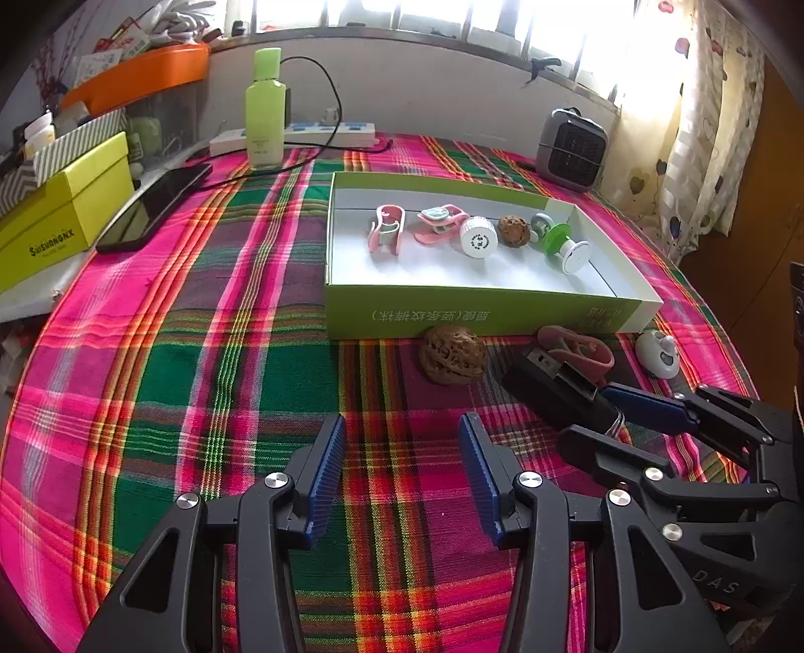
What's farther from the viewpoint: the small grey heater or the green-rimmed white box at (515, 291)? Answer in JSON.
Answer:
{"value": "small grey heater"}
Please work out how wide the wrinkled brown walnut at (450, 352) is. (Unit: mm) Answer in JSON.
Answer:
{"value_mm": 30}
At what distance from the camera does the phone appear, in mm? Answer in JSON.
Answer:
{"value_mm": 228}
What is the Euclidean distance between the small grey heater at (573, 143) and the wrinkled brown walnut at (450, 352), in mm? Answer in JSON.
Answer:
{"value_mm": 466}
